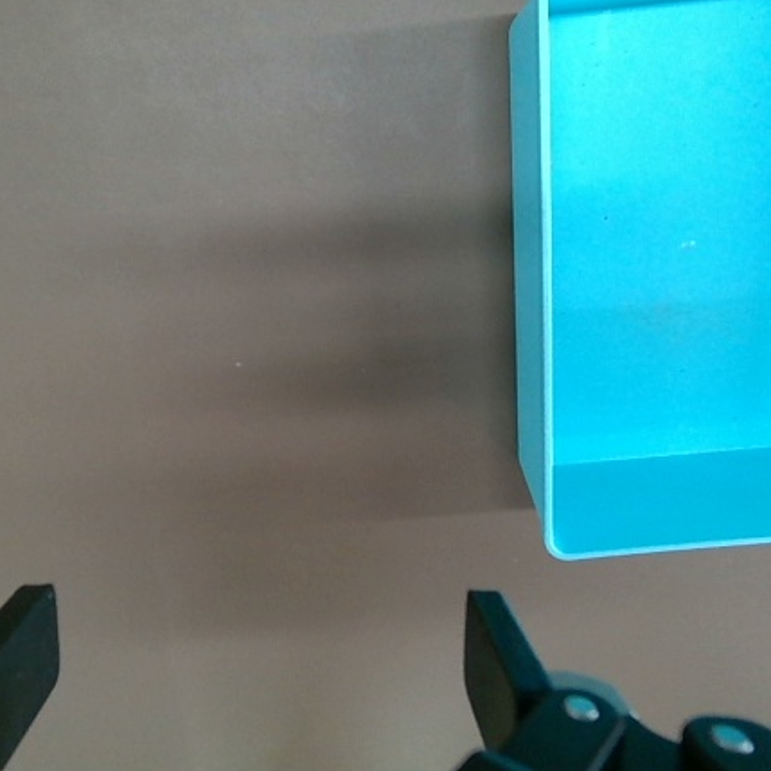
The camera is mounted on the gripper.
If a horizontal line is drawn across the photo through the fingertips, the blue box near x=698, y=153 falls above it.
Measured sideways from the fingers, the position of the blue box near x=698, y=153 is 25.5 cm to the right.
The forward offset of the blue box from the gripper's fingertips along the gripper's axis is 28.6 cm.
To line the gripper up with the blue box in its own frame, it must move 15.4 cm up.
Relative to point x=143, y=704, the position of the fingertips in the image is higher.
